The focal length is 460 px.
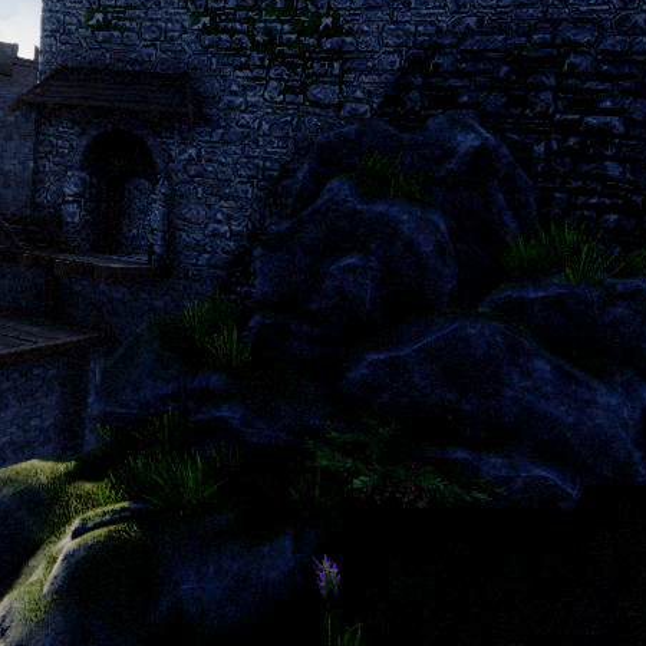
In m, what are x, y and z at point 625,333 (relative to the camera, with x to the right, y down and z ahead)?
(4.74, 0.17, 7.53)

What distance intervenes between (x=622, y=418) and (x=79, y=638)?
7435 millimetres

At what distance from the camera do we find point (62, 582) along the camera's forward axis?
5.63 meters

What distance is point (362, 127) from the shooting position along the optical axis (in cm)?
978

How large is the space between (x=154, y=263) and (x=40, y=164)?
5279 mm

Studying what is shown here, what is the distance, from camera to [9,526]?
262 inches

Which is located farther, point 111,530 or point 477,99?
point 477,99

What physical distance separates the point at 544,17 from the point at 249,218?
8514 mm

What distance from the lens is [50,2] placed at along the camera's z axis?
44.7 feet

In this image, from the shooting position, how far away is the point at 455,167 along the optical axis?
30.0ft

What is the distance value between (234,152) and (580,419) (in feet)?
35.1

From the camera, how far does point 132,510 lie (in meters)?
6.24

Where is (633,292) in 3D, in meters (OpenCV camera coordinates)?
(4.80, -0.48, 7.43)

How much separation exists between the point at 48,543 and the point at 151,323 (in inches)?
188

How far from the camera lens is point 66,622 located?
5.41m

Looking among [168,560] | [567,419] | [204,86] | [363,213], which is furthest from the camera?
[204,86]

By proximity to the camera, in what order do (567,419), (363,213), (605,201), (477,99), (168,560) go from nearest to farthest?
(168,560) → (567,419) → (363,213) → (605,201) → (477,99)

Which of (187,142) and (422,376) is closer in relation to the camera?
(422,376)

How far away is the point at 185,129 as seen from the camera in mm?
13103

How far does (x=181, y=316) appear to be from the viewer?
10343mm

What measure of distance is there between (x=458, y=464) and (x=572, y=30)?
10.0m

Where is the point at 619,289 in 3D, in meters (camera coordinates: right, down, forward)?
(4.60, -0.53, 7.45)

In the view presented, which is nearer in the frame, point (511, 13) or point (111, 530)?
point (111, 530)
